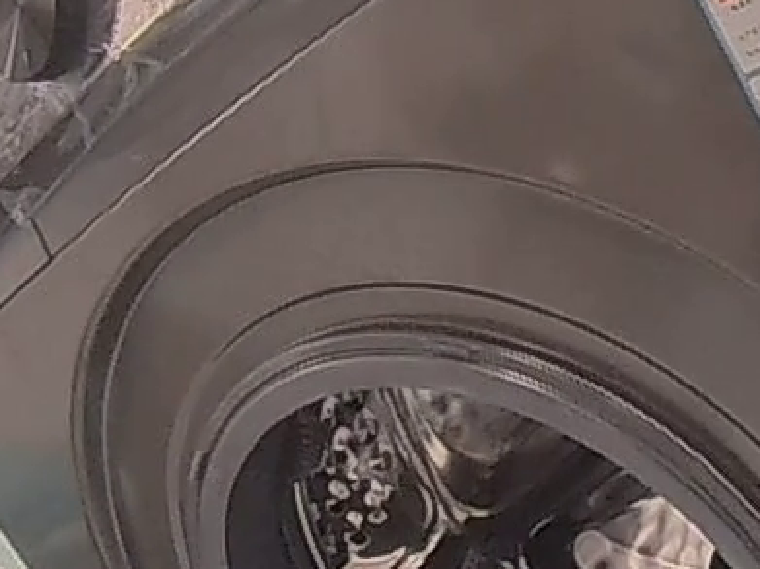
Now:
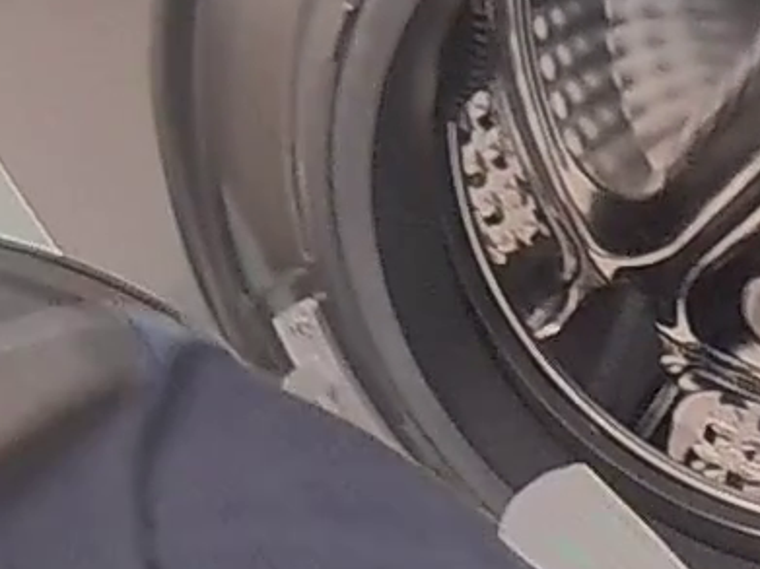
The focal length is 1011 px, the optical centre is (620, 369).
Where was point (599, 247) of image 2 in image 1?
[453, 500]
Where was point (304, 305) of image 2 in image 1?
out of view
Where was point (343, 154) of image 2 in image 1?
[205, 536]
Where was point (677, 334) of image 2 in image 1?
out of view
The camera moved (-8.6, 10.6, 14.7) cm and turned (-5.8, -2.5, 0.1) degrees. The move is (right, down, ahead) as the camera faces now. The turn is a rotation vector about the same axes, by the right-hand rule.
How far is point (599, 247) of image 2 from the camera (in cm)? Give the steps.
Same point in image 1: (453, 500)
Lens distortion: small
With the camera's turn undone = (453, 500) rotated by (5.8, 2.5, -0.1) degrees = (499, 397)
Shift in y = 397 - 247 = 150 px
Pixels from centre = 397 - 369 = 28 px
Depth = (focal length * move down - pixels from centre * move ahead) / shift = (1011 * 10.6 - 28 * 14.7) / 150 = (10716.6 - 411.6) / 150 = 10305 / 150 = 68.7 cm
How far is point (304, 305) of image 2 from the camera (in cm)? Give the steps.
Same point in image 1: out of view, so can't triangulate
Depth by eye ~ 38.6 cm
